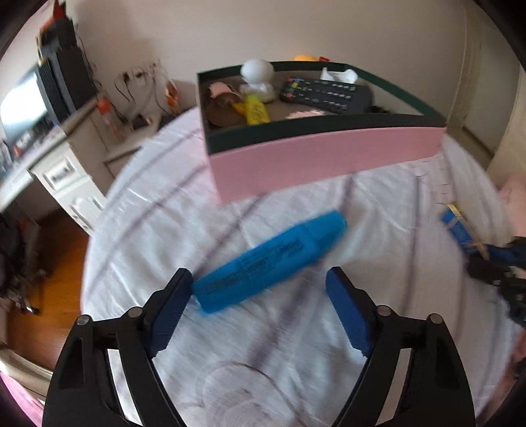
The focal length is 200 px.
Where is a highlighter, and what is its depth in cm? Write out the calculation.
Position in the image: (273, 261)
Endpoints: (262, 243), (283, 280)
Size in the image = √((283 - 262)² + (280 - 243)²) = 43 px
True size ≈ 2.4 cm
Distance = focal length × true size / size in the image = 200 × 2.4 / 43 = 11.2 cm
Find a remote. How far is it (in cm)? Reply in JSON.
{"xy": [335, 97], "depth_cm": 19.4}
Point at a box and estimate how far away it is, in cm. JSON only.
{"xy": [282, 153], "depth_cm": 13.5}
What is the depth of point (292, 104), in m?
0.258
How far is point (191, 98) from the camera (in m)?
1.028
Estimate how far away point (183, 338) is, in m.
0.093
